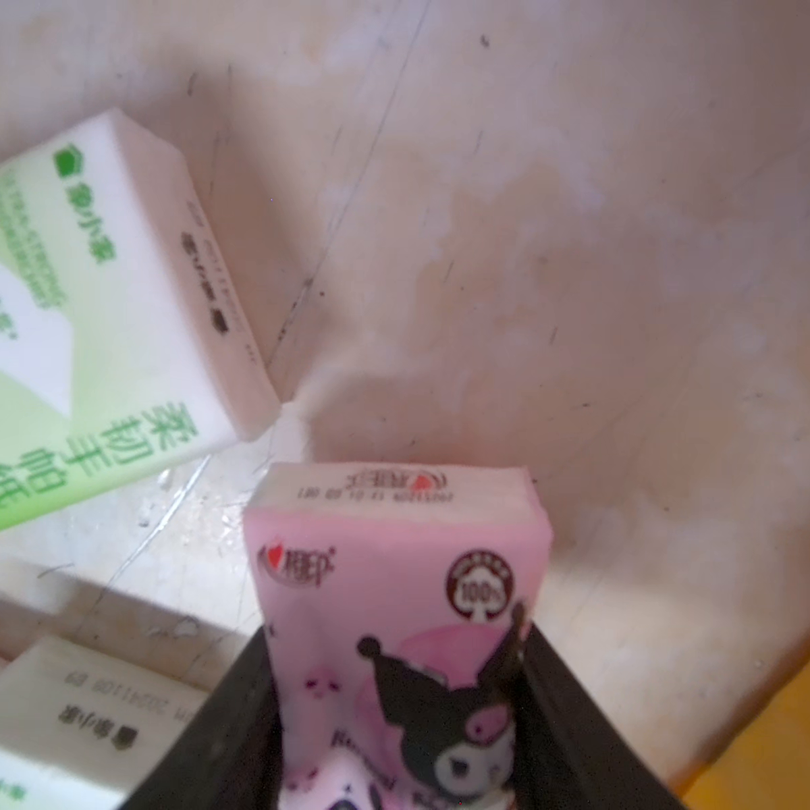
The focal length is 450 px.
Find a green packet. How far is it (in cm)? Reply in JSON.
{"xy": [5, 352], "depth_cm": 7.3}
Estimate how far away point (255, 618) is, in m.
0.117
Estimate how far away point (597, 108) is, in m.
0.090
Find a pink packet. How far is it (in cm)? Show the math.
Location: (397, 558)
Edges: (266, 636), (524, 636)
Apparent span = 524 − 266 = 258 px
Real span ≈ 4.0 cm
Depth = focal length × real span ÷ apparent span = 450 × 4.0 ÷ 258 = 7.0 cm
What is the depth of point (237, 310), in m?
0.094
